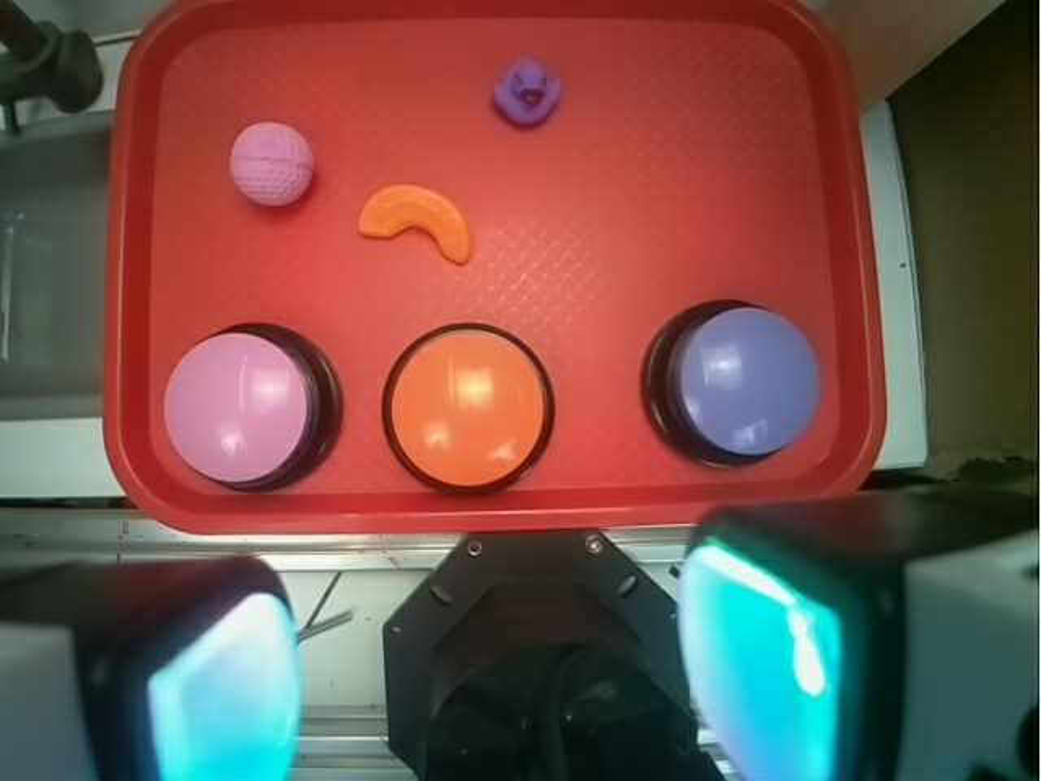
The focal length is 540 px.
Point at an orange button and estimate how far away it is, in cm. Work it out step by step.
Position in the image: (470, 405)
Edge pixels: (384, 408), (552, 408)
Span in the image = 552 - 384 = 168 px
Real span ≈ 7.9 cm
Depth = focal length × real span / span in the image = 540 × 7.9 / 168 = 25.4 cm
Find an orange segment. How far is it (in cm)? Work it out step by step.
Position in the image: (418, 218)
Edge pixels: (366, 203), (471, 235)
Span in the image = √((471 - 366)² + (235 - 203)²) = 110 px
Real span ≈ 5.6 cm
Depth = focal length × real span / span in the image = 540 × 5.6 / 110 = 27.5 cm
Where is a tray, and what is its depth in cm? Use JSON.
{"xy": [490, 508], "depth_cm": 26.9}
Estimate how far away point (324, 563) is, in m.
0.279
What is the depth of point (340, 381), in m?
0.279
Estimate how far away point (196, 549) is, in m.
0.279
